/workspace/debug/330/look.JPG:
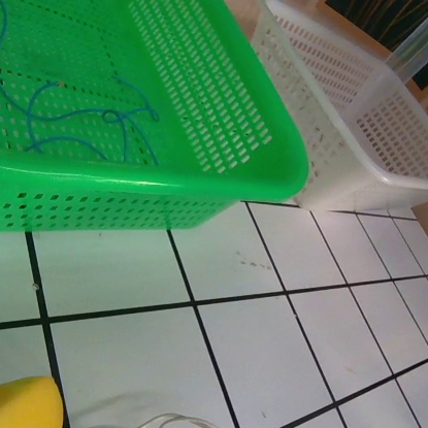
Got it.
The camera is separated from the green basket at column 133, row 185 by 18.2 centimetres.
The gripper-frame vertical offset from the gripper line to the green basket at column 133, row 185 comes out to 1.7 centimetres up.
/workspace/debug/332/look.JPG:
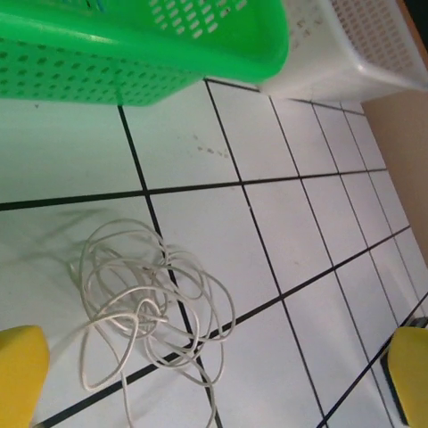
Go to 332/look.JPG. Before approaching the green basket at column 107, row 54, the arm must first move 3.8 centimetres left and 6.9 centimetres up.
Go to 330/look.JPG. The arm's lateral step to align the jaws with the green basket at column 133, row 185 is 5.6 centimetres left.
